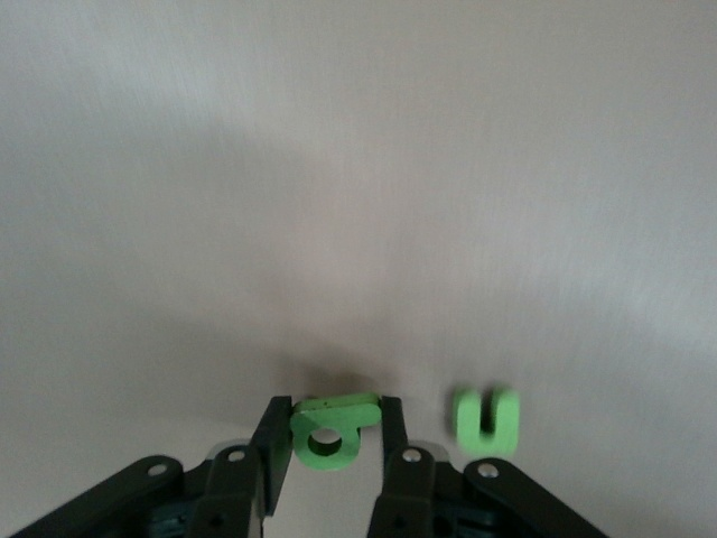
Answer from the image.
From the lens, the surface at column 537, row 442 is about 16.9 cm away.
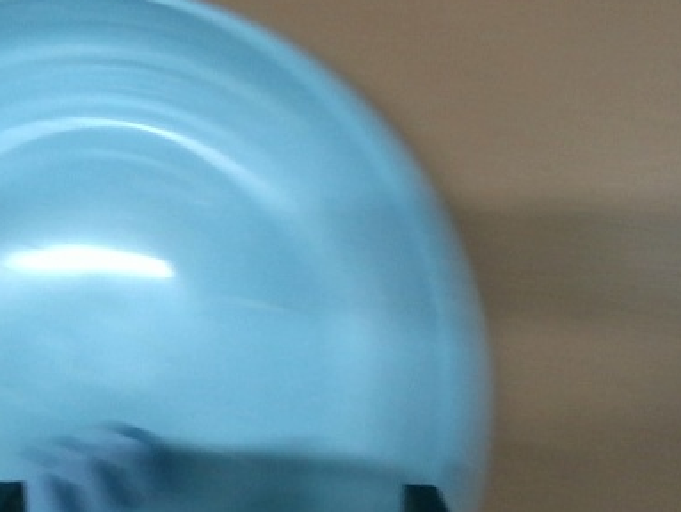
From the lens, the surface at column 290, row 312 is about 17.9 cm away.
